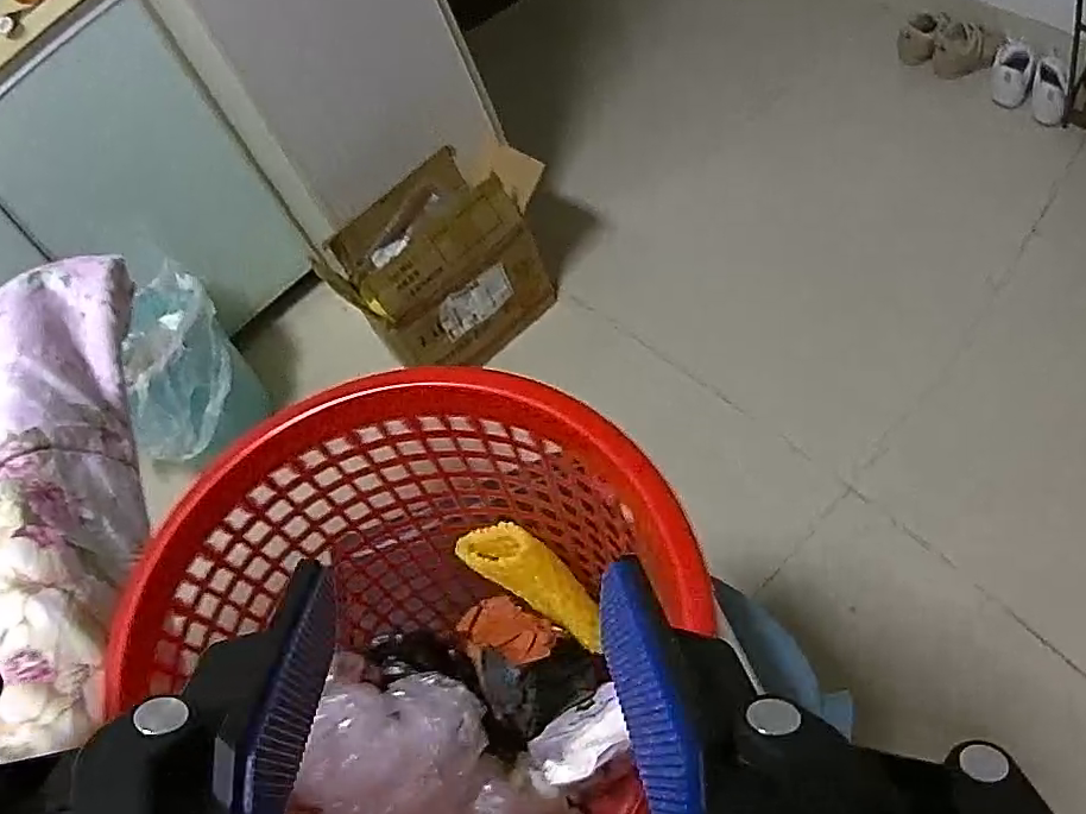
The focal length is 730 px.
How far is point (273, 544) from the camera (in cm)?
28.9
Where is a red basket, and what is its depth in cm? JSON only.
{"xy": [372, 475], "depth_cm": 29.1}
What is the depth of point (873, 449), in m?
0.834
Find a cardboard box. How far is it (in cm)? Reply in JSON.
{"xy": [439, 262], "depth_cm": 100.9}
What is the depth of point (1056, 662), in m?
0.590
